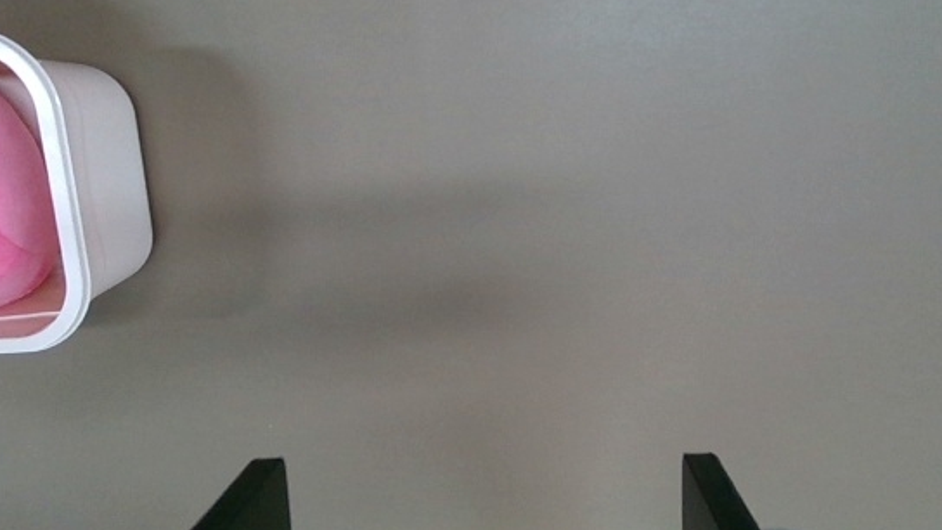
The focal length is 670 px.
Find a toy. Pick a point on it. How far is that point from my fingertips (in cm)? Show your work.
Where the fingertips would meet: pixel (486, 468), depth ~ 16.4 cm
Toy: pixel (6, 212), depth ~ 51.1 cm
Forward = object depth - fingertip depth = 51.1 - 16.4 = 34.7 cm
Right of the fingertips ~ -39.3 cm
Down from the fingertips ~ -6.9 cm
Straight-line distance = sqrt(forward**2 + right**2 + down**2) = sqrt(34.7**2 + (-39.3)**2 + (-6.9)**2) = 52.9 cm
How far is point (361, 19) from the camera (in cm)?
57.6
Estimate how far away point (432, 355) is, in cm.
63.6
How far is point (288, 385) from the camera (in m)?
0.648
